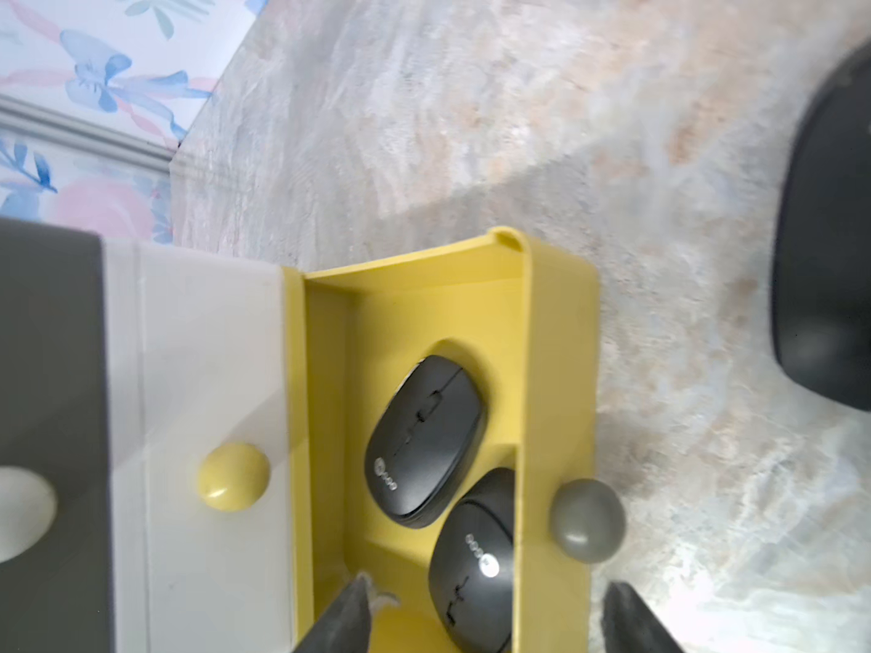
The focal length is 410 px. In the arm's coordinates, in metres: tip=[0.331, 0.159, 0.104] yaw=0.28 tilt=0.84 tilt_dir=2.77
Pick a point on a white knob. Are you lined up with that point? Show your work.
White knob: at (18, 512)
Where the gripper would land, going straight down: (624, 527)
Gap right in the picture ≈ -0.154 m
Gap up in the picture ≈ 0.004 m
Picture right, in the arm's axes = (cos(yaw), sin(yaw)) = (cos(0.28), sin(0.28)) = (0.961, 0.276)
Picture up, in the arm's axes = (-sin(yaw), cos(yaw)) = (-0.276, 0.961)
Move = gap right * picture right + gap up * picture up = -0.154 * (0.961, 0.276) + 0.004 * (-0.276, 0.961) = (-0.149, -0.039) m
Goal = tip + move = (0.331, 0.159) + (-0.149, -0.039) = (0.182, 0.120) m
Length of the move = sqrt((-0.149)^2 + (-0.039)^2) = 0.154 m
Lined up (within 0.02 m)? 0.154 >= 0.02, so no
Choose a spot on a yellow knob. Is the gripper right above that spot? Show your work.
Yellow knob: at (235, 468)
Where the gripper would land, going straight down: (624, 527)
Gap right in the picture ≈ -0.152 m
Gap up in the picture ≈ 0.008 m
Picture right, in the arm's axes = (cos(yaw), sin(yaw)) = (cos(0.28), sin(0.28)) = (0.961, 0.276)
Picture up, in the arm's axes = (-sin(yaw), cos(yaw)) = (-0.276, 0.961)
Move = gap right * picture right + gap up * picture up = -0.152 * (0.961, 0.276) + 0.008 * (-0.276, 0.961) = (-0.148, -0.034) m
Goal = tip + move = (0.331, 0.159) + (-0.148, -0.034) = (0.183, 0.125) m
Length of the move = sqrt((-0.148)^2 + (-0.034)^2) = 0.152 m
Lined up (within 0.02 m)? 0.152 >= 0.02, so no
